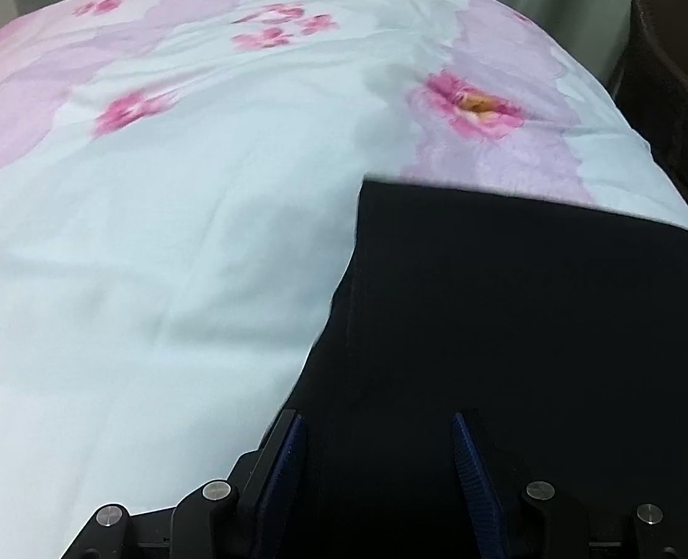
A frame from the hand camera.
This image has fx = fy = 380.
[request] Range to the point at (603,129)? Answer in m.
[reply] approximately 0.274 m
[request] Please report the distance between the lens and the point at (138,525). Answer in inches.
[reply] approximately 2.4 in
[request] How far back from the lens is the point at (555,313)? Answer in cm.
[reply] approximately 12.9 cm
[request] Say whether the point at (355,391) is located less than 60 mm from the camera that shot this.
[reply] nope
